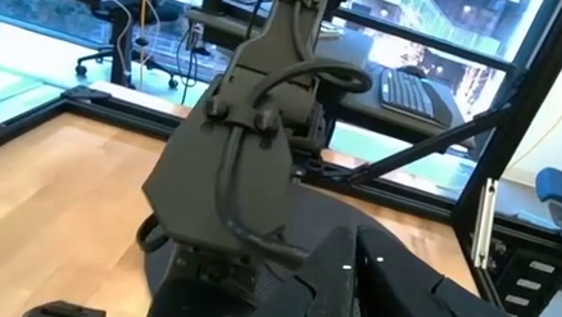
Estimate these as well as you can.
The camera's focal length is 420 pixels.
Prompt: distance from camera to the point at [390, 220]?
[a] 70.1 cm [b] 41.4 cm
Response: a

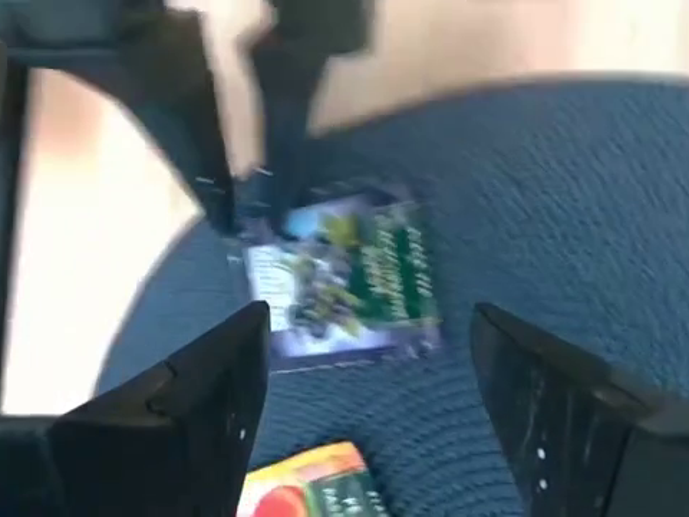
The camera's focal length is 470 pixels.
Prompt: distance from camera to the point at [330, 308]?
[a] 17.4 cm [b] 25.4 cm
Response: a

